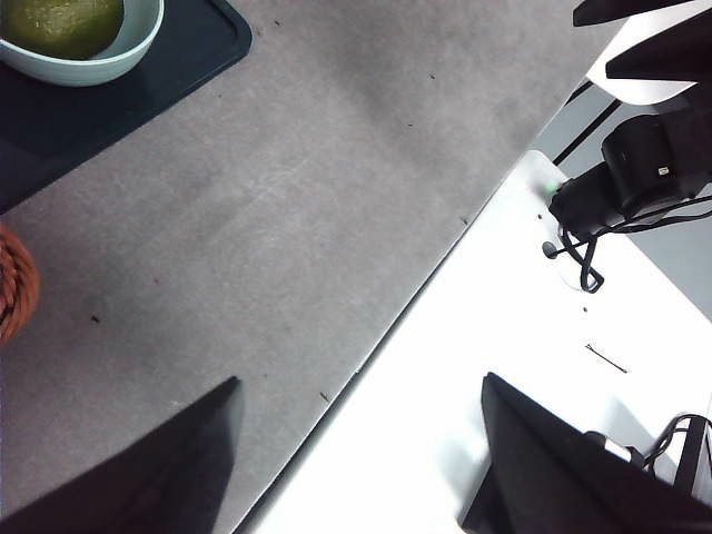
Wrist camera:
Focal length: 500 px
Is the bowl located at <105, 69> to be moved right or left in the image to line up with the gripper, which stays still?
right
Looking at this photo, which direction (right or left) should the gripper shift to avoid the avocado located at <58, 28>?
right
which way from the gripper is the wicker basket located at <18, 272> in the image, left or right?
left
Does moving the gripper forward 30cm result in the fingertips stopping short of the wicker basket located at <18, 272>? Reply YES or NO.
NO
With respect to the image's vertical axis, is the wicker basket located at <18, 272> displaced down or up from the avocado located at <58, 28>?
down
Down or up in the picture: which way must the wicker basket located at <18, 272> go to end up at the bowl located at <105, 69>?
up
